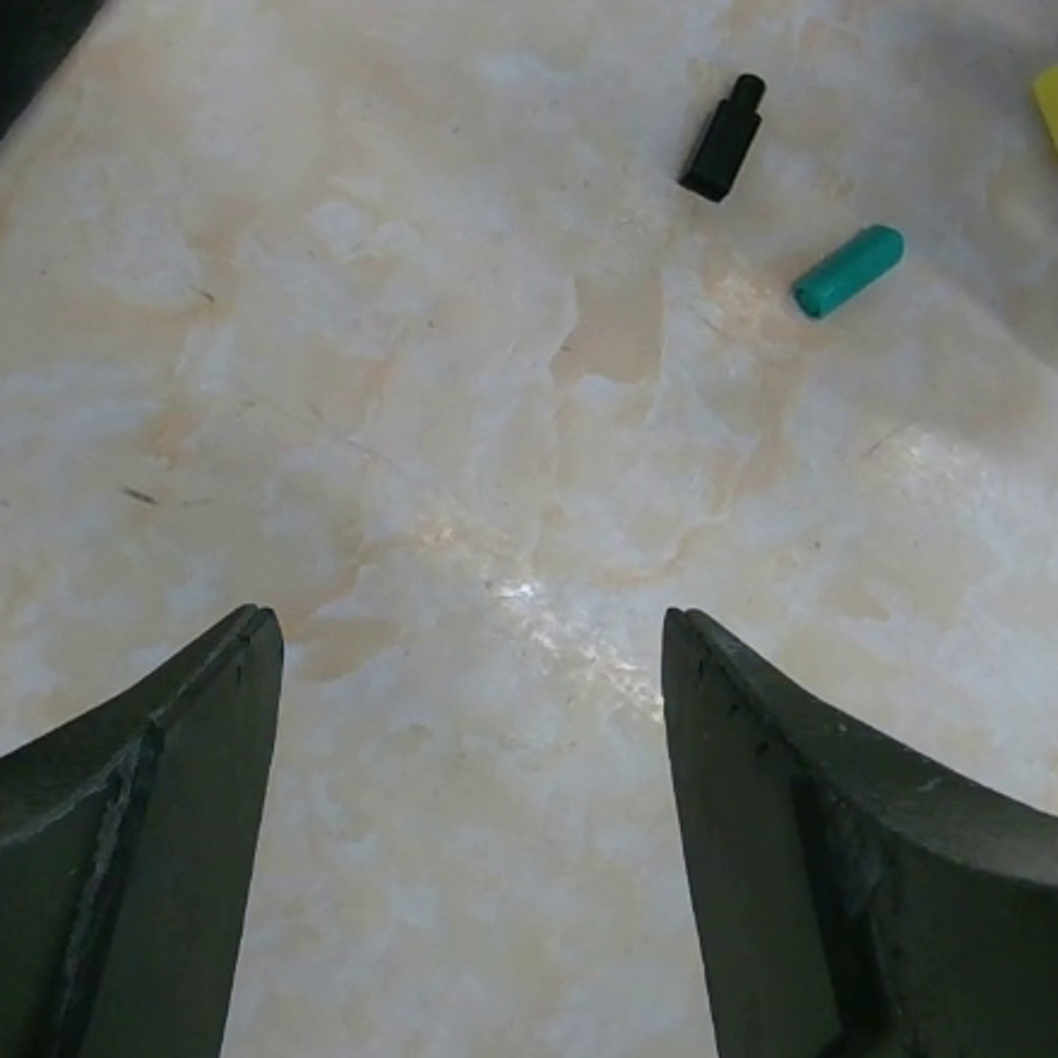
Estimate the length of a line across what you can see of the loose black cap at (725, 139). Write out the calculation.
Real size ~ 3.6 cm
Endpoints: (700, 193), (756, 75)
Size in the image = sqrt((756 - 700)**2 + (193 - 75)**2) = 131 px
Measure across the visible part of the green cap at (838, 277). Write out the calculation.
Real size ~ 3.4 cm
Endpoints: (801, 306), (898, 232)
Size in the image = sqrt((898 - 801)**2 + (306 - 232)**2) = 122 px
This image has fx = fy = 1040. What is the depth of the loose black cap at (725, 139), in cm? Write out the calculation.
Depth = focal length * real size / size in the image = 1040 * 3.6 / 131 = 28.6 cm
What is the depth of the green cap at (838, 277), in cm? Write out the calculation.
Depth = focal length * real size / size in the image = 1040 * 3.4 / 122 = 29.0 cm
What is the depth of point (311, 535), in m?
0.276
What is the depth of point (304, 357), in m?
0.278
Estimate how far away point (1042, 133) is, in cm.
30.1
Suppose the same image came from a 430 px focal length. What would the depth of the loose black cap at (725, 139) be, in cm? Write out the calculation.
Depth = focal length * real size / size in the image = 430 * 3.6 / 131 = 11.8 cm
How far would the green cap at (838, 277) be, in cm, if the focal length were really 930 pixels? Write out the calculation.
Depth = focal length * real size / size in the image = 930 * 3.4 / 122 = 25.9 cm
